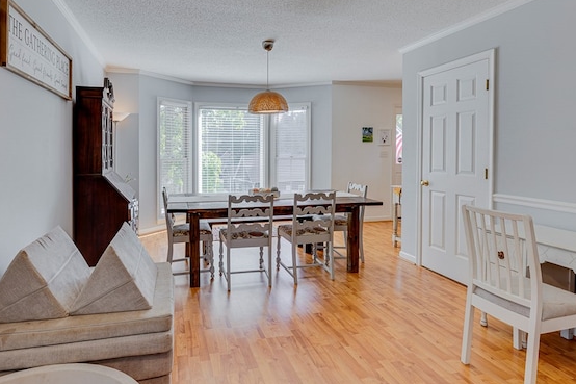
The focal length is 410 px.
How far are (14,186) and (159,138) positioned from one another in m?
4.34

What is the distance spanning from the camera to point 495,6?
11.3 ft

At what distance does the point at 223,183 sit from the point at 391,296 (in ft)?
14.6

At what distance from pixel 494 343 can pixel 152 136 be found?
18.0 feet

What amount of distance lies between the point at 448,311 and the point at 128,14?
3.74 metres

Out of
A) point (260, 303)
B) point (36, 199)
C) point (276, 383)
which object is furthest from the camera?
point (260, 303)

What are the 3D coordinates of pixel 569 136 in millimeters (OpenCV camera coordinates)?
(1984, -389, 2912)

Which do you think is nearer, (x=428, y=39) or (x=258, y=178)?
(x=428, y=39)

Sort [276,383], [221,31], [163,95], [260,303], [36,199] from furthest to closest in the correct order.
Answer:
[163,95], [221,31], [260,303], [36,199], [276,383]

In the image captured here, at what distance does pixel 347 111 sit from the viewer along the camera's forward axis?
23.8 ft

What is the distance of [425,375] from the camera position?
2.31 m

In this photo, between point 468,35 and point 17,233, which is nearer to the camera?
point 17,233

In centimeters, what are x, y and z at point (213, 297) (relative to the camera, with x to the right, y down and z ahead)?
(-65, 92, 361)

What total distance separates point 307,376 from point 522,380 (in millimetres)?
1171

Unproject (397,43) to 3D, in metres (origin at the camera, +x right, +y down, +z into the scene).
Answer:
(1.22, -1.66, 4.61)

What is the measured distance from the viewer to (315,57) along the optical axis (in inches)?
212

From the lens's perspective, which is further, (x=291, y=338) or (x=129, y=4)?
(x=129, y=4)

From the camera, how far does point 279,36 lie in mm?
4425

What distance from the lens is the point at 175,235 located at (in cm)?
402

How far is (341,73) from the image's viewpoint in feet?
21.1

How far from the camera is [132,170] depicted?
6.21 m

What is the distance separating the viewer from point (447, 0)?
3341mm

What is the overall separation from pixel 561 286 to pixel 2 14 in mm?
3891
